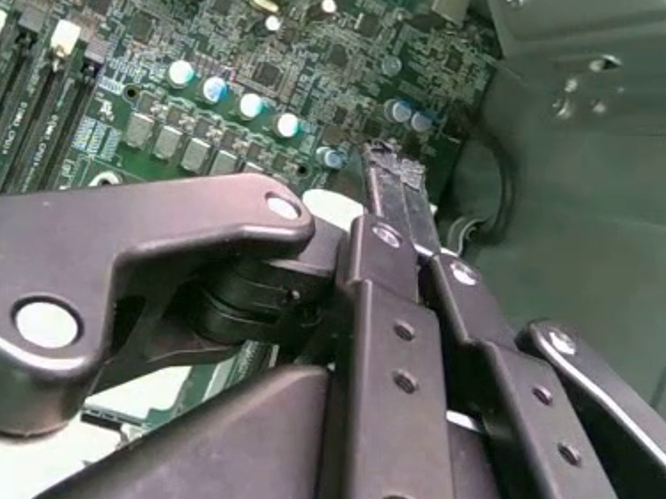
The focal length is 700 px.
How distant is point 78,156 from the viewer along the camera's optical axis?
23.3 centimetres

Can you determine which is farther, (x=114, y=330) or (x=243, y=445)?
(x=114, y=330)

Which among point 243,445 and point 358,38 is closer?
point 243,445

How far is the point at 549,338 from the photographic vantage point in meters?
0.12

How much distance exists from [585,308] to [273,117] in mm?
124

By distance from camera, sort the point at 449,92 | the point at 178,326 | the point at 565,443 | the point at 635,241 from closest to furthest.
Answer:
the point at 565,443 < the point at 178,326 < the point at 635,241 < the point at 449,92

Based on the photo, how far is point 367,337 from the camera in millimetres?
91

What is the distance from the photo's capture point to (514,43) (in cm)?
21.7

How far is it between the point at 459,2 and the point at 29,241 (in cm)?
19.9

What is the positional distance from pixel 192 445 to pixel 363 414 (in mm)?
18

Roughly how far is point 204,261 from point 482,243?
0.549 ft

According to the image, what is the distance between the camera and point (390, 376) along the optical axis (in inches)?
3.35

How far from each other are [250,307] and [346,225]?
3.4 cm

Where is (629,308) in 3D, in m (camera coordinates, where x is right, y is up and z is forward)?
(0.077, -0.015, 0.183)

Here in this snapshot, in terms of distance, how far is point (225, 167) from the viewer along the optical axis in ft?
0.80

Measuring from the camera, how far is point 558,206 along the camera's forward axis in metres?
0.22

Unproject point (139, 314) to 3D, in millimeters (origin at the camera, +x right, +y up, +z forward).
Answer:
(-28, -9, 100)

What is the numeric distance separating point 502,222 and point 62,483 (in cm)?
20.3

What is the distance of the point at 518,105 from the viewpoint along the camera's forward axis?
0.842 ft

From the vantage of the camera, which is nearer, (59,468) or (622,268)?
(59,468)

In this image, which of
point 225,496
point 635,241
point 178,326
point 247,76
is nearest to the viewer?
point 225,496

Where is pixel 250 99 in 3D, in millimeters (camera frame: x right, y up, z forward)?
(-28, 52, 240)

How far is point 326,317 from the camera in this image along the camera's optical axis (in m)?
0.11
